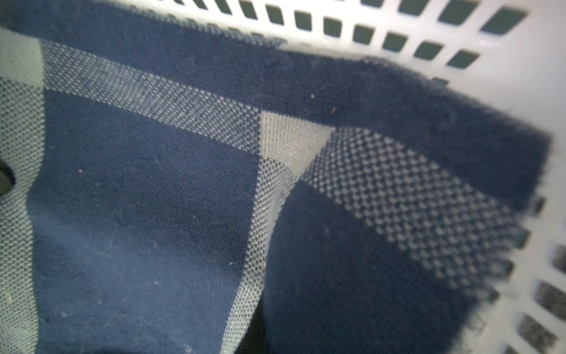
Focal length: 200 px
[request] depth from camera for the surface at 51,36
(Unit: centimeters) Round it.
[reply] roughly 8 centimeters
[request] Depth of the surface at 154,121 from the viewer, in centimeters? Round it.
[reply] roughly 8 centimeters
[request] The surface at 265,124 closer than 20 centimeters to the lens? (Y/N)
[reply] Y
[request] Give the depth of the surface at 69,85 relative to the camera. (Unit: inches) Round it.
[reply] roughly 3 inches
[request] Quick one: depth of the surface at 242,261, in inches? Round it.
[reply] roughly 4 inches
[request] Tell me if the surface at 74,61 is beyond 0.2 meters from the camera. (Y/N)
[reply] N
